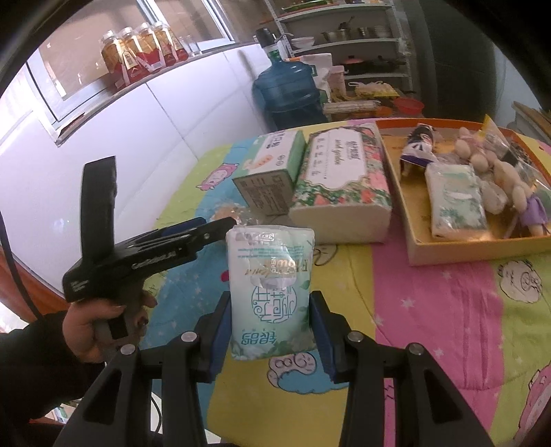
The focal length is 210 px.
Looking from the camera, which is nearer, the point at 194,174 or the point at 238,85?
the point at 194,174

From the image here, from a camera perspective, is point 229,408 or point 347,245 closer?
point 229,408

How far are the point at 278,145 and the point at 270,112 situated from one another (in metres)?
0.83

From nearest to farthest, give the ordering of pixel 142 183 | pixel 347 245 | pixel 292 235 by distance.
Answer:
pixel 292 235
pixel 347 245
pixel 142 183

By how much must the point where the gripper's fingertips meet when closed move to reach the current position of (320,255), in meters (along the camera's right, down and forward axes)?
(0.044, -0.022, 0.071)

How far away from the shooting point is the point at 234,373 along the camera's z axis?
0.16 metres

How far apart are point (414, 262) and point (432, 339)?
0.07m

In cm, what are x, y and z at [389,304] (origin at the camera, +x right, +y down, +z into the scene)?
(9.4, 5.2, 14.6)

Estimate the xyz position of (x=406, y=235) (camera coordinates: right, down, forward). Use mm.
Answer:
(117, -5, 159)

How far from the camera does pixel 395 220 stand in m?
0.18

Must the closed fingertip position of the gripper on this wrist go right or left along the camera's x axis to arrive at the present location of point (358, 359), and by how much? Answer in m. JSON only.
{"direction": "right", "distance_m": 0.030}

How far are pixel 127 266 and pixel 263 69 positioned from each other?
1.22m

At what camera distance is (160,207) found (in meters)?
0.42

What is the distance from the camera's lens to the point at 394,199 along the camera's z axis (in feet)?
0.65

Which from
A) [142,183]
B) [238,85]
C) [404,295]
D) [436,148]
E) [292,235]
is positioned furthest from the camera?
[238,85]

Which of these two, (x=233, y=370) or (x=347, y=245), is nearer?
(x=233, y=370)

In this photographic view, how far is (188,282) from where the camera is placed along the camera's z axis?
245 millimetres

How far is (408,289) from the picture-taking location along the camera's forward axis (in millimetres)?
146

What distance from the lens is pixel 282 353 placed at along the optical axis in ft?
0.35

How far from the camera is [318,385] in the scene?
131 mm

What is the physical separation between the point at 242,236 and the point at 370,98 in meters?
1.39

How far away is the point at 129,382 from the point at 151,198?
43.0cm

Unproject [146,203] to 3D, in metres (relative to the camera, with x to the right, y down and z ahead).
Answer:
(-0.265, -0.077, 0.383)

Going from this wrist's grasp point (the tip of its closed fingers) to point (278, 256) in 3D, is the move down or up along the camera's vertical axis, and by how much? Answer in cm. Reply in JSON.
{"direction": "up", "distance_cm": 2.8}

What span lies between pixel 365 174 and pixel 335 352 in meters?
0.14

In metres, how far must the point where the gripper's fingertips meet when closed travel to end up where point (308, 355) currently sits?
0.07

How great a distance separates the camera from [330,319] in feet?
0.30
